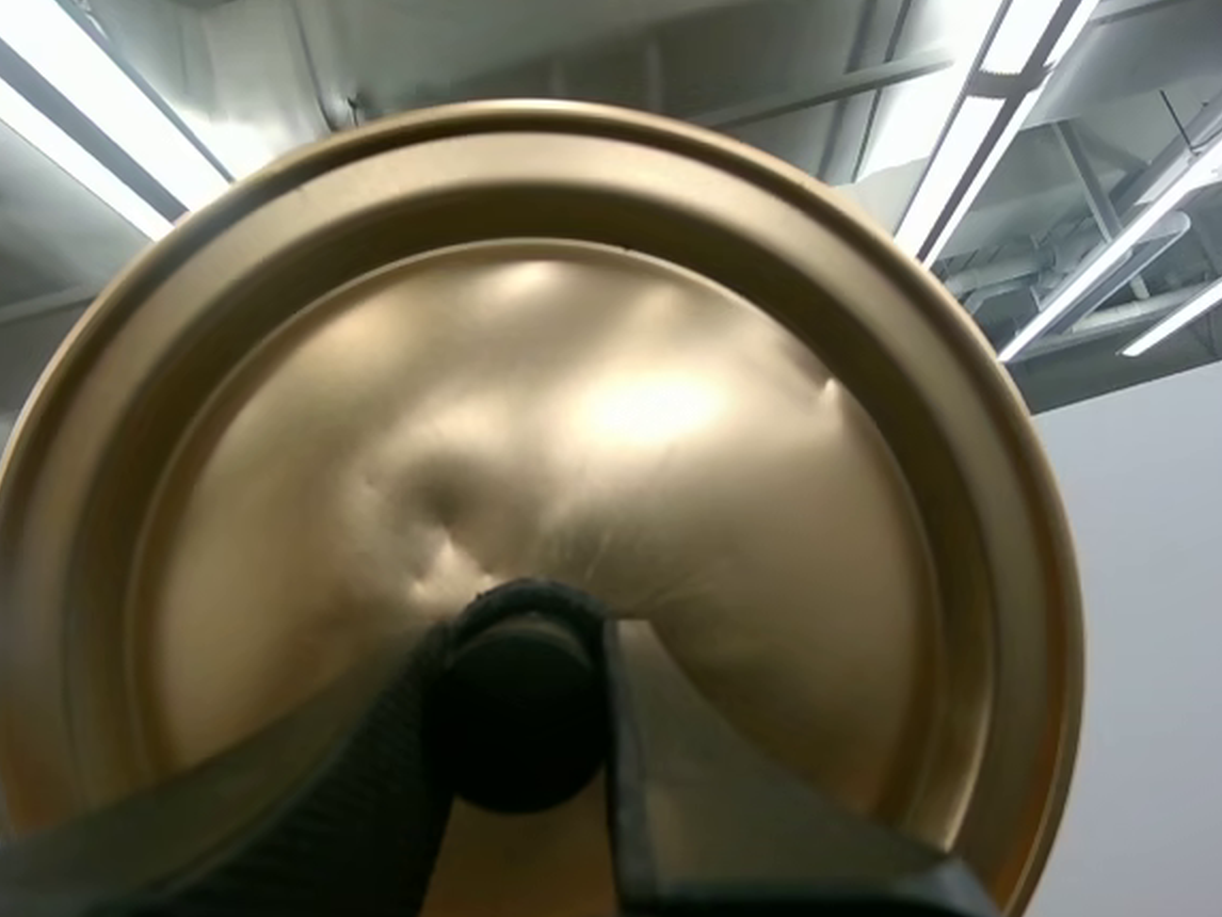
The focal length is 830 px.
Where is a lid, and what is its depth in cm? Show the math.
Position in the image: (472, 348)
Opposite edges: (14, 445), (1068, 535)
Apparent size = √((1068 − 14)² + (535 − 445)²) = 1058 px
Actual size ≈ 17.5 cm
Distance from the camera = focal length × actual size / apparent size = 830 × 17.5 / 1058 = 13.7 cm
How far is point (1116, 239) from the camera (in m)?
3.284
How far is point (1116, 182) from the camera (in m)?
3.286
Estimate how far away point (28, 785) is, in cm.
13.2
